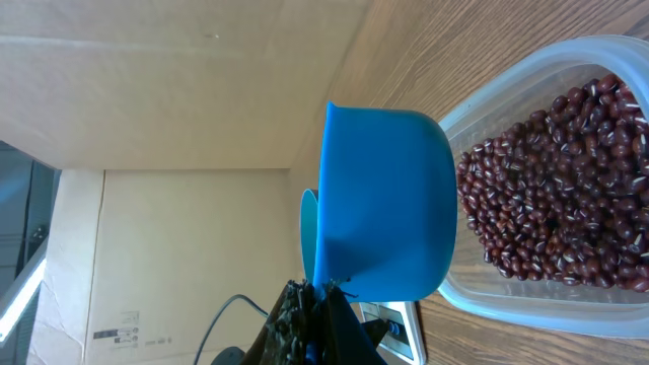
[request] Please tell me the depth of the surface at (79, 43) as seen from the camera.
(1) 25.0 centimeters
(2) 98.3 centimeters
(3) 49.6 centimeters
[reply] 3
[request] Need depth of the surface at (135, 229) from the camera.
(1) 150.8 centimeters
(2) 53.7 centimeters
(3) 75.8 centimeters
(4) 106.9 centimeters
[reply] 4
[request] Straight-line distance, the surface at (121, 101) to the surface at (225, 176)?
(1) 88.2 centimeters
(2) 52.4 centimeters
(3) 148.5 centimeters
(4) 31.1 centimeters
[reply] 2
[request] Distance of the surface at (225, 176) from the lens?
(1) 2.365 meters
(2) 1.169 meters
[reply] 2
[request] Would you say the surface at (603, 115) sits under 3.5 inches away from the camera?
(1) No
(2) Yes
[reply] 1
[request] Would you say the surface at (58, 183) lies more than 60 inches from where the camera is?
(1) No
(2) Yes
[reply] 1
